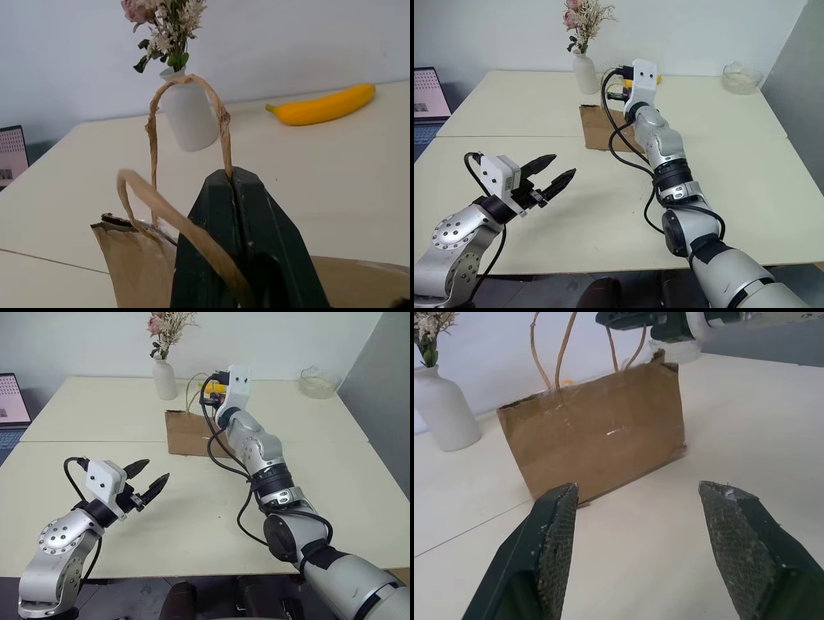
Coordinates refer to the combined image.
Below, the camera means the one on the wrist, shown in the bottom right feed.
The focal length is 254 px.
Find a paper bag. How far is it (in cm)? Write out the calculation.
Pixel: (596, 444)
Edge pixels: (515, 460), (681, 413)
Apparent size = √((681 − 515)² + (460 − 413)²) = 173 px
True size ≈ 19.9 cm
Distance from the camera = focal length × true size / apparent size = 254 × 19.9 / 173 = 29.2 cm
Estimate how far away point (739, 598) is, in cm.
7.1
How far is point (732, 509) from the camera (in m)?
0.075
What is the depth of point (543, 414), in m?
0.265
